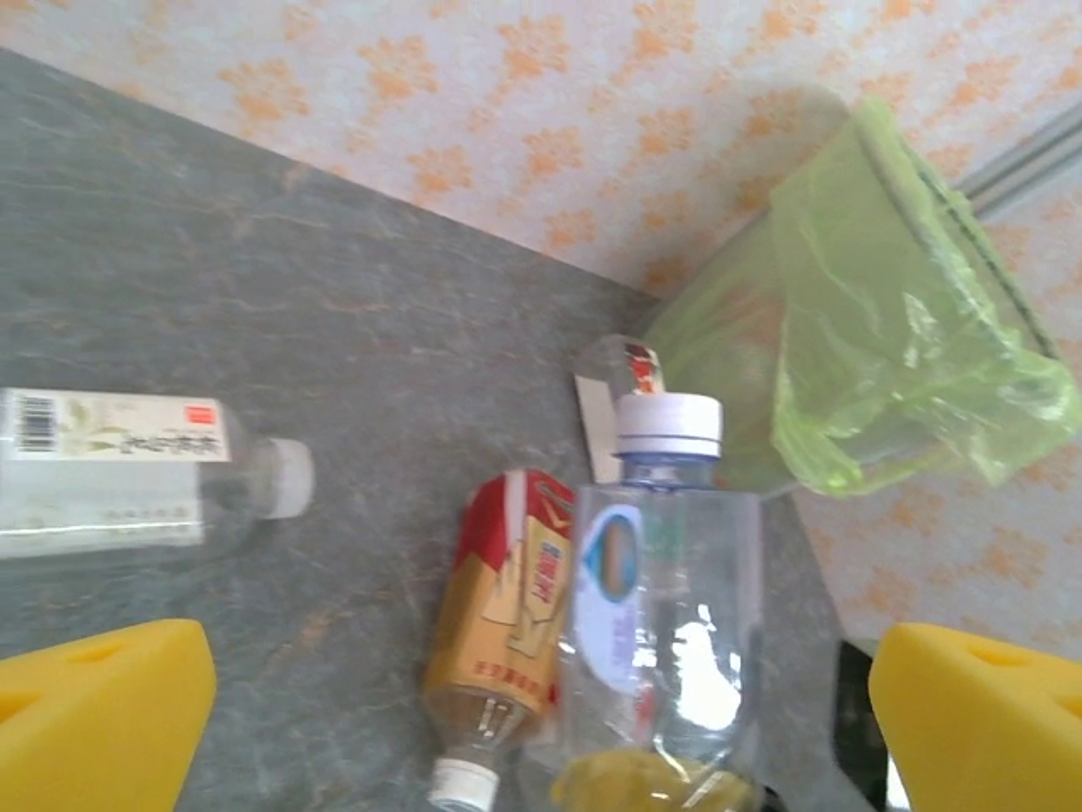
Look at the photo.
With the gripper opened to 30 millimeters, will the white ribbed cap at (666, 422) fit between the fingers? Yes or no?
yes
Need to know how long the white ribbed cap at (666, 422) is before moving on. (in millimetres) No need to be exact.
approx. 31 millimeters
Depth reading at the bottle at (119, 477) in millimetres? No need to be exact.
approx. 273 millimeters
How far off is the white ribbed cap at (666, 422) from whoever took this picture in millimetres? No need to be exact.
approx. 196 millimeters
